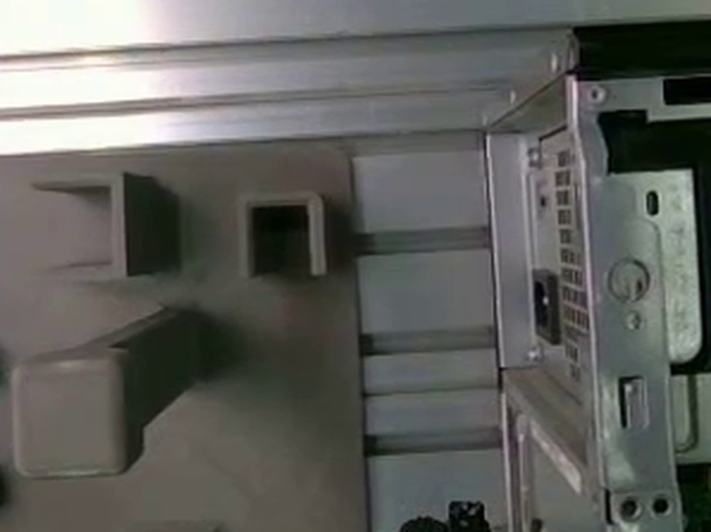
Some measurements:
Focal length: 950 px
**Question:** Is it the case that pixel column 442, row 335 is closer to the camera than pixel column 669, row 29? Answer yes or no.
**Answer:** No.

**Question:** what depth is pixel column 464, row 254 at
(Unit: millimeters) Reply in plain English.
**Answer:** Pixel column 464, row 254 has a depth from the camera of 378 millimetres.

**Question:** How far is it from pixel column 306, row 65 over to pixel column 464, row 254 (millimeters)? Reply in plain English.
**Answer:** Pixel column 306, row 65 and pixel column 464, row 254 sit about 99 millimetres from each other.

